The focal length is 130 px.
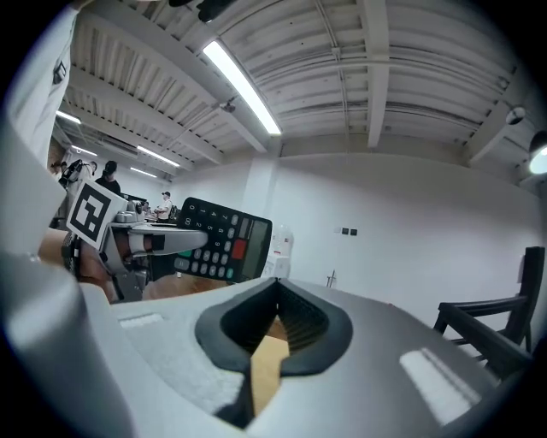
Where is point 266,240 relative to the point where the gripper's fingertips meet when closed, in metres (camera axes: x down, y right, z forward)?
(-0.007, -0.013, 0.131)

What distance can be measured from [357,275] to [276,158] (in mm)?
2218

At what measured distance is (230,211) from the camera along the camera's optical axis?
0.679ft

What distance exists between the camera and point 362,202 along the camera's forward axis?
5.161 feet

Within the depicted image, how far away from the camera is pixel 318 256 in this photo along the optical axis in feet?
5.717

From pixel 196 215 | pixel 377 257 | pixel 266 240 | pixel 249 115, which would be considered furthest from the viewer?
pixel 249 115

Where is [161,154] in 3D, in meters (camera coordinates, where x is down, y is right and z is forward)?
(-1.911, -3.559, 2.996)

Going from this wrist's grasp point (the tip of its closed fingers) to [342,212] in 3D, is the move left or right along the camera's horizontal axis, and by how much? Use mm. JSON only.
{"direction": "right", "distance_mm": 921}

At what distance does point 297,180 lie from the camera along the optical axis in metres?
2.063

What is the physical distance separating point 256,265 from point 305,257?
173.4 centimetres

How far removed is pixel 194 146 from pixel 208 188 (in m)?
1.137

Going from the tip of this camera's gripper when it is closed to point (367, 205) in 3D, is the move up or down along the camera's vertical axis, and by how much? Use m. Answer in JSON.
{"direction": "up", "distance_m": 0.192}

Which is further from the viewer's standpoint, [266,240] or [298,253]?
[298,253]

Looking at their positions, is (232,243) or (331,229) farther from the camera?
(331,229)

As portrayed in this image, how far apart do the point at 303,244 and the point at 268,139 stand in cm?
196.1

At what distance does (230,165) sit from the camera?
9.658 ft

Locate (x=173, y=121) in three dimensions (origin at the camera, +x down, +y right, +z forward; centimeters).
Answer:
(-191.2, -208.9, 185.8)

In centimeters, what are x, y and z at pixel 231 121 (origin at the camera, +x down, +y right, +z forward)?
(-130.4, -62.6, 148.6)

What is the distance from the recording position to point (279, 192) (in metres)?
2.183

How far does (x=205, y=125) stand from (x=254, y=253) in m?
2.948

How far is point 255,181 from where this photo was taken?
87.07 inches

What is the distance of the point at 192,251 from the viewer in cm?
17.6

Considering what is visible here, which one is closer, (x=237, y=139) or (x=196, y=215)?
(x=196, y=215)

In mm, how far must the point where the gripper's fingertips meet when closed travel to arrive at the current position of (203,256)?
133

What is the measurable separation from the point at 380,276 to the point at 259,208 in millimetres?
2002

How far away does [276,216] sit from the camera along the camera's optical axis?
7.004 feet

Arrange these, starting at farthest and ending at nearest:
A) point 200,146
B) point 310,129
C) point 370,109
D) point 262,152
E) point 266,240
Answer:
1. point 200,146
2. point 262,152
3. point 310,129
4. point 370,109
5. point 266,240
